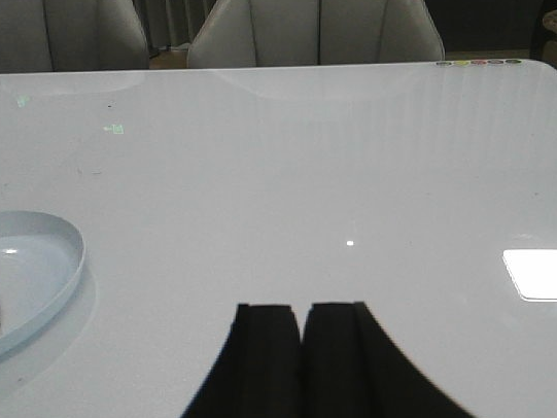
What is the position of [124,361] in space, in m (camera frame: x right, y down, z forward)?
(-0.097, 0.096, 0.326)

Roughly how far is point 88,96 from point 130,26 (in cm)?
33.4

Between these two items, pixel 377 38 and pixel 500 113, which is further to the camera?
pixel 377 38

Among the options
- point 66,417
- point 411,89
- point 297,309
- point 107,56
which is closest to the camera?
point 66,417

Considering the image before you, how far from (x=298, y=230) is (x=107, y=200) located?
0.199m

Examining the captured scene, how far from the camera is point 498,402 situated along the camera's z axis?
28.3cm

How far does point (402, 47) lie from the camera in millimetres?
913

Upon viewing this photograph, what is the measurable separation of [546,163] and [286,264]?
0.310 m

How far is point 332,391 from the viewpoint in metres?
0.084

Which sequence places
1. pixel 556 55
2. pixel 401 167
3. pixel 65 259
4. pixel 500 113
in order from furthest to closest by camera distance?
pixel 556 55, pixel 500 113, pixel 401 167, pixel 65 259

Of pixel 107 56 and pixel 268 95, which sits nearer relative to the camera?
pixel 268 95

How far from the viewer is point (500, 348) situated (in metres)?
0.316

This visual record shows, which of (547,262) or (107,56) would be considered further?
(107,56)

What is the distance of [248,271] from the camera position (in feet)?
1.299

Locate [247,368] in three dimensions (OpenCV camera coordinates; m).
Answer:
(-0.005, 0.028, 0.089)

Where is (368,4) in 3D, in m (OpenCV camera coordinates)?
(0.167, -0.382, 0.943)

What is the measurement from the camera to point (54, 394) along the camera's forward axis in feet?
1.010

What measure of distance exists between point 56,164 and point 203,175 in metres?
0.177

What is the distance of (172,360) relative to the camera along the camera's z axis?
12.75 inches

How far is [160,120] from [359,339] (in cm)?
63.0

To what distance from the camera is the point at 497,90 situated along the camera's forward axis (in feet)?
2.366

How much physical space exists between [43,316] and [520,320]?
1.048ft

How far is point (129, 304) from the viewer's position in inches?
14.67
